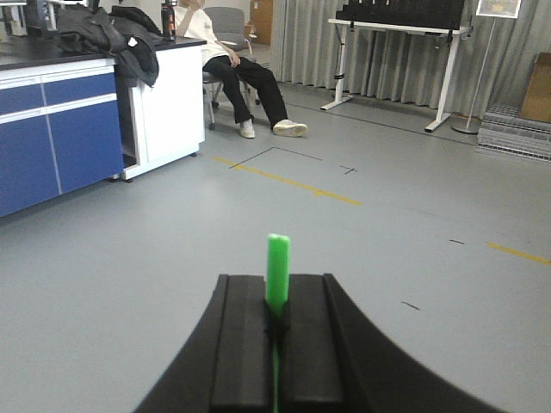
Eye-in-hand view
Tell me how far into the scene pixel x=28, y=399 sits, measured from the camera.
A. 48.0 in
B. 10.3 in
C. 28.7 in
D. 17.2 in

A.

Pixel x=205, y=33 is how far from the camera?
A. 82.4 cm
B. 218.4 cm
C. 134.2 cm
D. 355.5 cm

D.

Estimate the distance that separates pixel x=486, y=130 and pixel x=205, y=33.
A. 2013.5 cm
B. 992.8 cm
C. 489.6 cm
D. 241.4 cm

D.

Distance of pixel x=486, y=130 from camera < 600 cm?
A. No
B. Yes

B.

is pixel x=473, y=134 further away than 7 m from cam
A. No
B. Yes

A.

